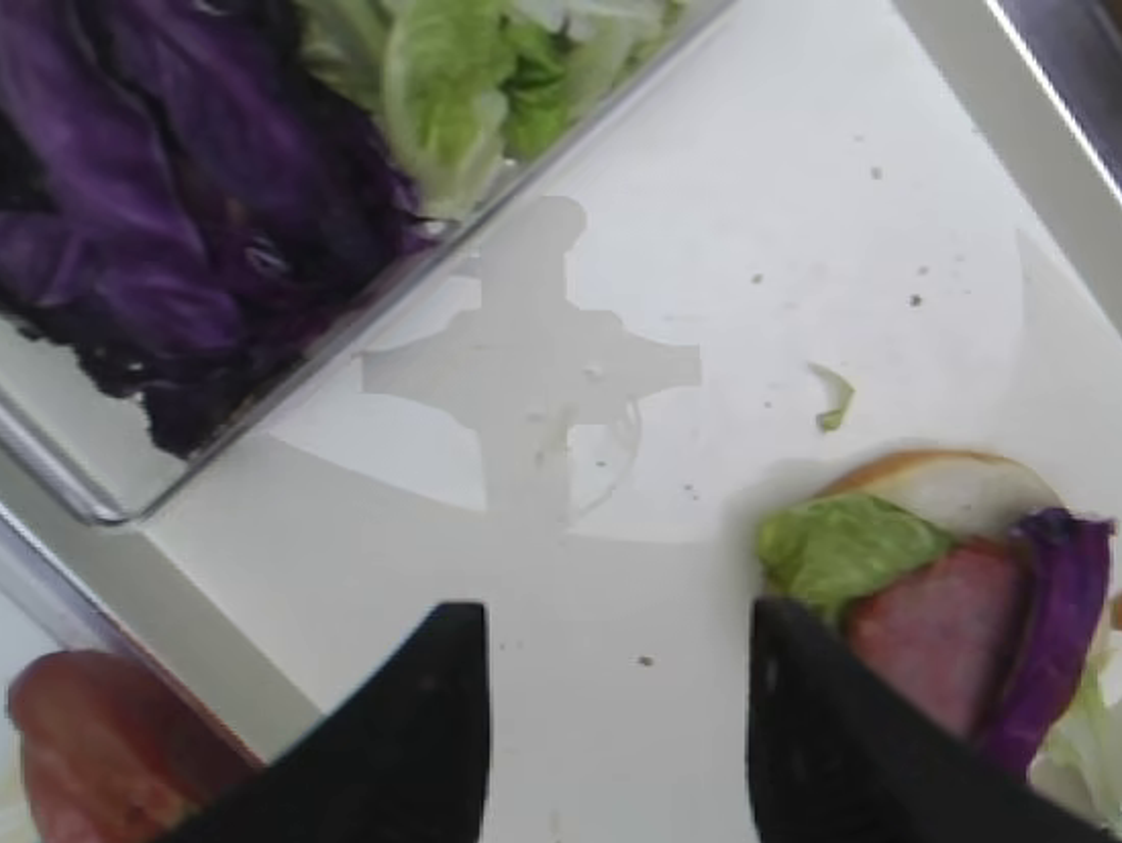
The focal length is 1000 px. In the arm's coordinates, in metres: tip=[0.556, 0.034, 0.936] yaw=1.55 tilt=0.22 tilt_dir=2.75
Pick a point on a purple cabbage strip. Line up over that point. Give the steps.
Purple cabbage strip: at (96, 143)
Spot straight below the gripper: (568, 457)
Offset right in the image: about -0.099 m
Offset up in the image: about 0.075 m
Image right, in the arm's axes = (cos(yaw), sin(yaw)) = (cos(1.55), sin(1.55)) = (0.021, 1.000)
Image up, in the arm's axes = (-sin(yaw), cos(yaw)) = (-1.000, 0.021)
Move = offset right * image right + offset up * image up = -0.099 * (0.021, 1.000) + 0.075 * (-1.000, 0.021) = (-0.077, -0.097) m
New position = tip + move = (0.556, 0.034) + (-0.077, -0.097) = (0.479, -0.063) m
Length of the move = sqrt((-0.077)^2 + (-0.097)^2) = 0.124 m
Lined up before moving (within 0.02 m)? 0.124 >= 0.02, so no
